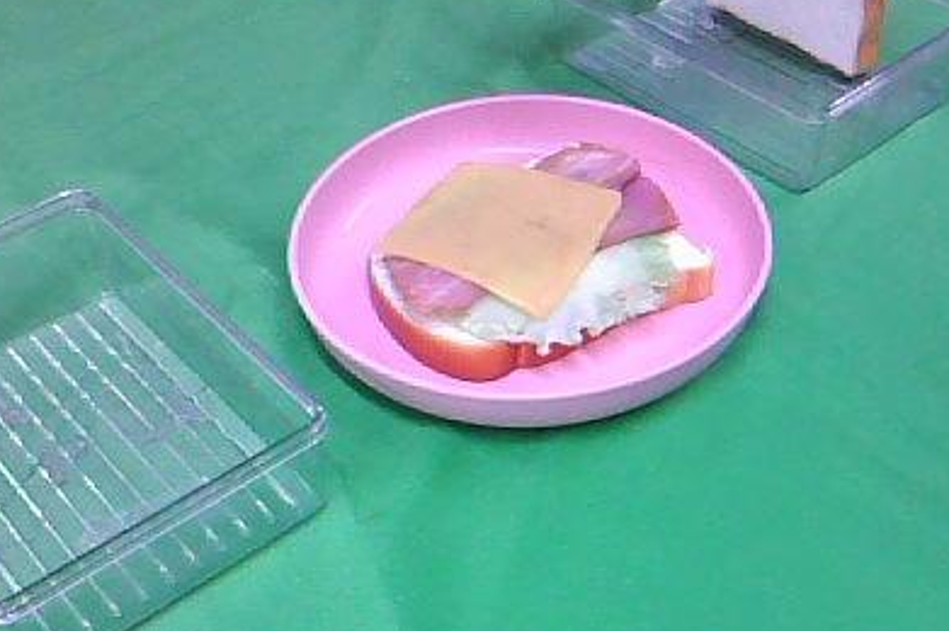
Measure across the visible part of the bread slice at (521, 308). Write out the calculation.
Physical size: about 14.1 cm
Edge pixels: (382, 320), (706, 294)
Apparent size = sqrt((706 - 382)^2 + (320 - 294)^2) = 325 px
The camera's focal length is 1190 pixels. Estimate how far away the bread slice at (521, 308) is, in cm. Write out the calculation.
Distance = focal length * physical size / apparent size = 1190 * 14.1 / 325 = 51.6 cm
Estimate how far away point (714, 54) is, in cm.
67.3
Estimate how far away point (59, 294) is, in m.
0.540
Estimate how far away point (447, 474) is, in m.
0.474
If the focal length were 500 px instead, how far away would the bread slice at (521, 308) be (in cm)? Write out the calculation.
Distance = focal length * physical size / apparent size = 500 * 14.1 / 325 = 21.7 cm
